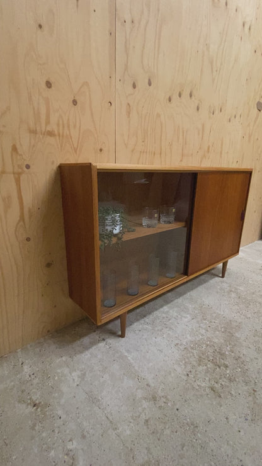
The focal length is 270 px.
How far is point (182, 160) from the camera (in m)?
1.630
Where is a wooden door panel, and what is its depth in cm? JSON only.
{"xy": [217, 217], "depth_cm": 152.1}
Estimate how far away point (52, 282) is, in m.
1.218
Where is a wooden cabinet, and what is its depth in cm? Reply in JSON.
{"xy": [145, 231], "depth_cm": 128.9}
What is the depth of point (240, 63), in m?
1.803
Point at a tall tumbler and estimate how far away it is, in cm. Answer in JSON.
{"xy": [109, 288], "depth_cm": 118.5}
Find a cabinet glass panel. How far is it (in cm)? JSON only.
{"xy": [142, 233], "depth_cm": 127.3}
